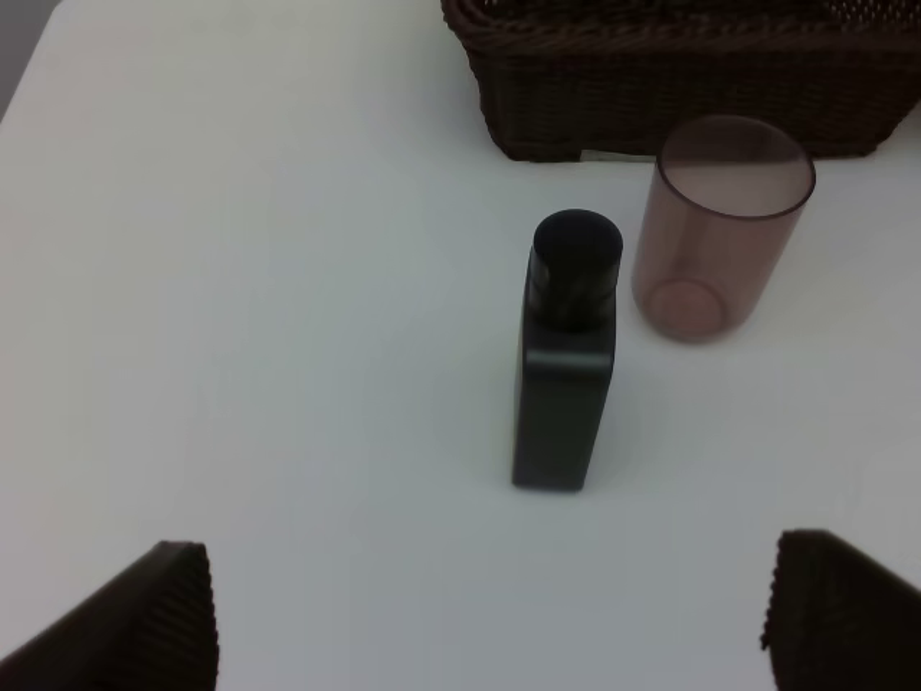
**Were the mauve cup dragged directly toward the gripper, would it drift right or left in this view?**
left

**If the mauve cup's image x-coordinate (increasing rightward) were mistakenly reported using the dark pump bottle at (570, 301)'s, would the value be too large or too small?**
too small

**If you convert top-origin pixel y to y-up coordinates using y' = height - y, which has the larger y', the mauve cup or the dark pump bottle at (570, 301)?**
the mauve cup

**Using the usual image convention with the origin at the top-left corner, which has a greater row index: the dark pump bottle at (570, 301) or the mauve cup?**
the dark pump bottle

